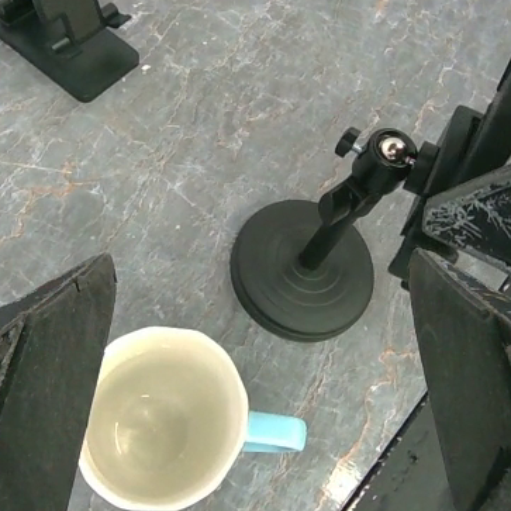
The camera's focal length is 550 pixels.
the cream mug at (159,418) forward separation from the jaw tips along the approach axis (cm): 2
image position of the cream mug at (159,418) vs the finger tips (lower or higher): lower
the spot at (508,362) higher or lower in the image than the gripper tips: lower
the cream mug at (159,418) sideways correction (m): left 0.06
